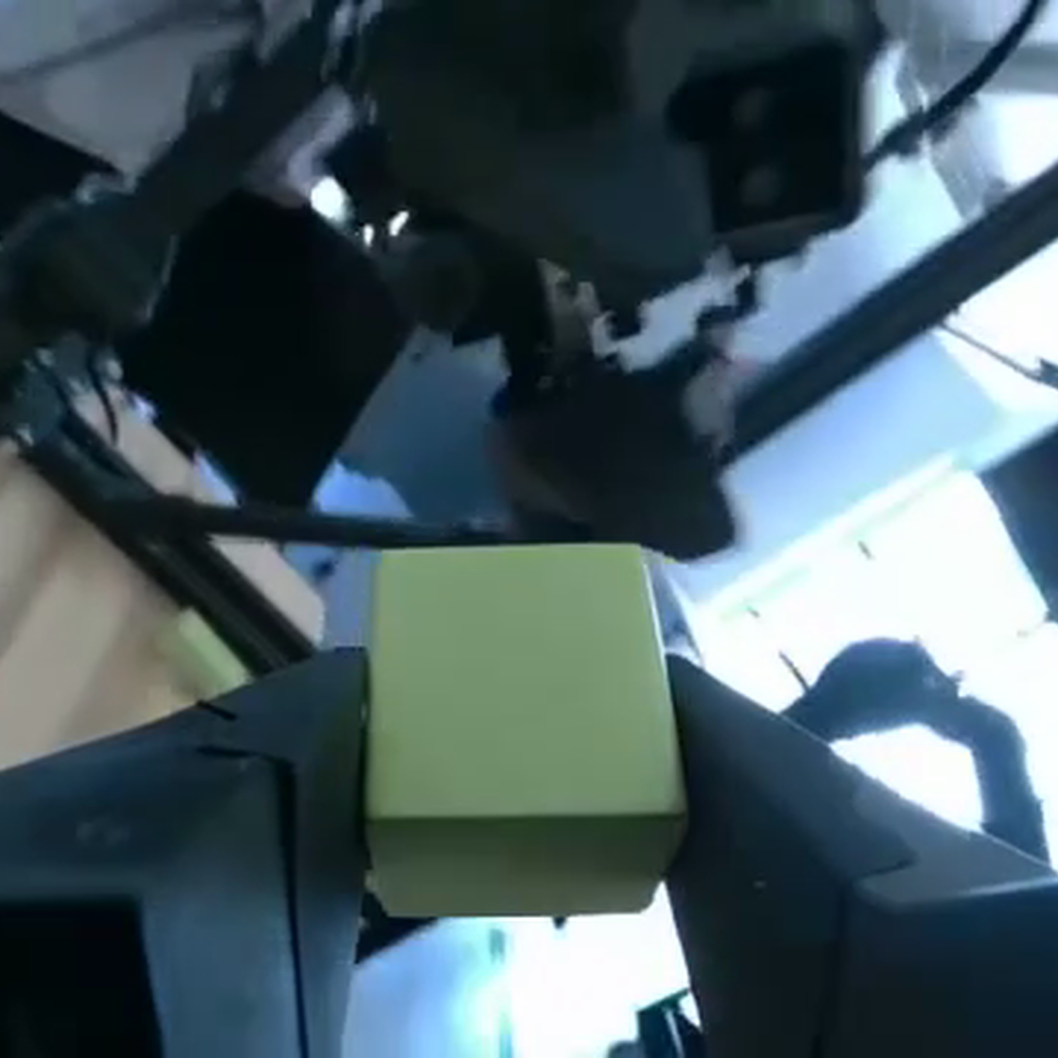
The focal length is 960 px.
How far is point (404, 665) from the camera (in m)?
0.098
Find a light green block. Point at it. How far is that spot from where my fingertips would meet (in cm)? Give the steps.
Where the fingertips would meet: at (503, 706), depth ~ 11.0 cm
Light green block: at (527, 797), depth ~ 8.9 cm
Ahead = object depth - fingertip depth = 8.9 - 11.0 = -2.1 cm
Right of the fingertips ~ 0.0 cm
Down from the fingertips ~ 0.5 cm
Total distance = sqrt(ahead**2 + right**2 + down**2) = sqrt((-2.1)**2 + 0.0**2 + 0.5**2) = 2.2 cm
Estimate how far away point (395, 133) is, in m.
0.165
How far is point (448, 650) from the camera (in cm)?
9.8
